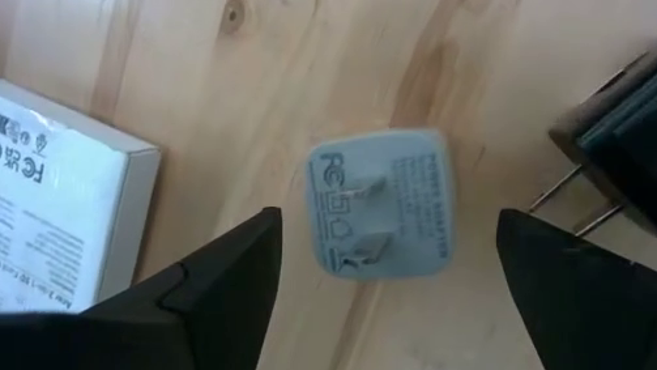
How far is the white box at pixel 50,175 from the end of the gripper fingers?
Around 12.2 cm, I'd say.
